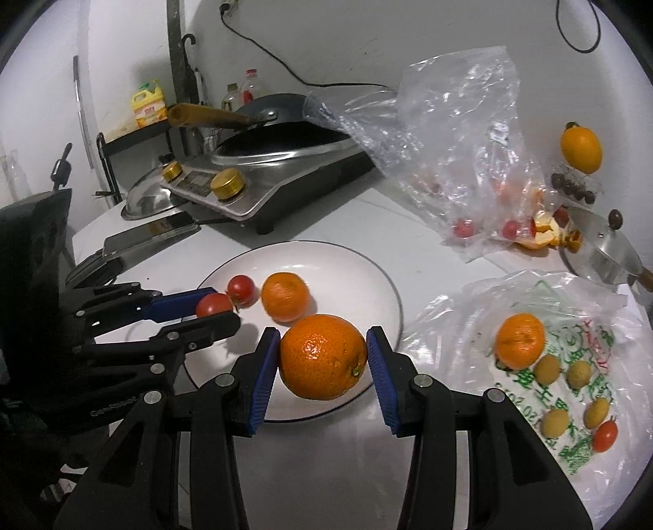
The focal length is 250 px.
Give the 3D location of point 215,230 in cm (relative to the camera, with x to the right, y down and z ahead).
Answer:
(-16.3, -5.6, 35.5)

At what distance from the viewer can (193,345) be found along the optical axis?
0.418 ft

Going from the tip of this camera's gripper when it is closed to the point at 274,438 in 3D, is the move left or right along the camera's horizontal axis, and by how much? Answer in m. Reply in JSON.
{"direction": "left", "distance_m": 0.033}

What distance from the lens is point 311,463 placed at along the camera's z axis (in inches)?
4.83

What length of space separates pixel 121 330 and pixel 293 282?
8.39 inches

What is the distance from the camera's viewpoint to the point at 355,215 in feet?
1.16

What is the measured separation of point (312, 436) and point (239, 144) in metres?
0.44

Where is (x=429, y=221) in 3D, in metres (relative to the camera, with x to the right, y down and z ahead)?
(0.148, -0.063, 0.322)

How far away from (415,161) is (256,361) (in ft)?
1.10

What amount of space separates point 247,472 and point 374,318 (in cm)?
14.9

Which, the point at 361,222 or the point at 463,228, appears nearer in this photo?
the point at 463,228

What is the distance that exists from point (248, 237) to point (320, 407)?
0.26 m

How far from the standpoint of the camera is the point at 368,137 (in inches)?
13.90

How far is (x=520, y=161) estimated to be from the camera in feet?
0.76

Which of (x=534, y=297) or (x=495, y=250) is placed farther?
(x=495, y=250)

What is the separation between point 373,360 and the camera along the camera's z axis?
9.9 cm

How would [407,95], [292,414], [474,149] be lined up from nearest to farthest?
[292,414], [407,95], [474,149]

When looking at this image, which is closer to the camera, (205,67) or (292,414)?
(292,414)

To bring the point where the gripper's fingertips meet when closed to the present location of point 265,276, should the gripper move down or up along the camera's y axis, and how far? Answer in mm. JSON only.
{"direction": "up", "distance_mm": 27}

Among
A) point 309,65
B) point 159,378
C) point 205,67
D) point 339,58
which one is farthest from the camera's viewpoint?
point 205,67

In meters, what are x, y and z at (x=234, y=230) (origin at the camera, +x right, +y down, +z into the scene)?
(-0.129, -0.053, 0.348)

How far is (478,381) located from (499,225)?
212mm

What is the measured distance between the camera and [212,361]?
0.572ft

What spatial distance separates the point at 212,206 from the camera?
0.925 ft

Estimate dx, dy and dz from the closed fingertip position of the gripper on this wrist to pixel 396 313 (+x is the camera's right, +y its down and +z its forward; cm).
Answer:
(5.2, -0.2, 4.7)

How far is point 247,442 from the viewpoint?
0.440 feet

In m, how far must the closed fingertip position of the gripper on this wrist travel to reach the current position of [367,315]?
0.08
